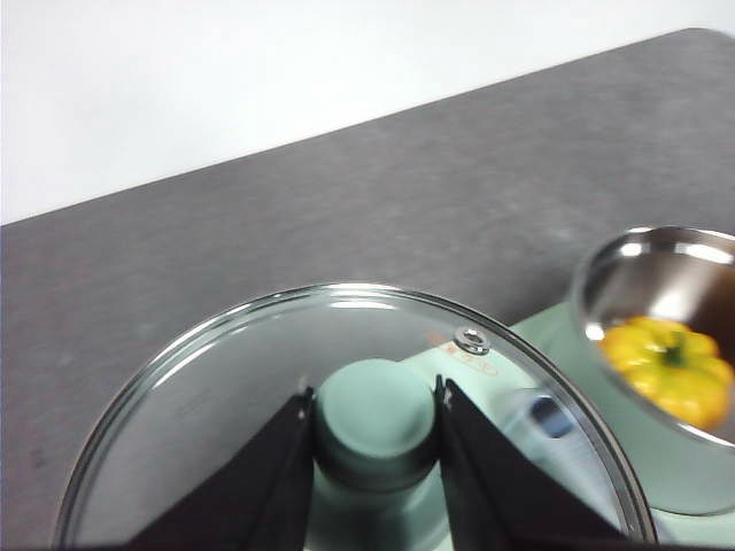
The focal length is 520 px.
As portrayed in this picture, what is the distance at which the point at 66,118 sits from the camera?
19.68 inches

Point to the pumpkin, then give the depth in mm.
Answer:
(667, 365), 323 mm

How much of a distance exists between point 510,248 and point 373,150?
21.5 cm

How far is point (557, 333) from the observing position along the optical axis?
0.342 m

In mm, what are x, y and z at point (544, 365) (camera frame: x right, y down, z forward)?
(57, 30, 177)

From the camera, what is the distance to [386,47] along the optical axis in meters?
0.620

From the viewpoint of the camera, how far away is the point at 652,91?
727 millimetres

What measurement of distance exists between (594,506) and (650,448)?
0.492 ft

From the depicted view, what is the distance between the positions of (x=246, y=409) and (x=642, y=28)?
35.39 inches

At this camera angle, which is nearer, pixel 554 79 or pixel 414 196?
pixel 414 196

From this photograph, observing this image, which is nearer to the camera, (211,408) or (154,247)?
(211,408)

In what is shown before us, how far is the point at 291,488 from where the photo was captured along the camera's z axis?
3.39 inches

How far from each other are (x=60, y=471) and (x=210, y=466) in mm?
294

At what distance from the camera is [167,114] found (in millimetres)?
545

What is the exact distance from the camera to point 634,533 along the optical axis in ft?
0.468

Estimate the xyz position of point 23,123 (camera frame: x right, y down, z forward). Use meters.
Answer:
(-0.326, -0.141, 0.484)

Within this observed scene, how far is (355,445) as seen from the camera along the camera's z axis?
106mm

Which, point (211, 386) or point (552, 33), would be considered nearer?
point (211, 386)
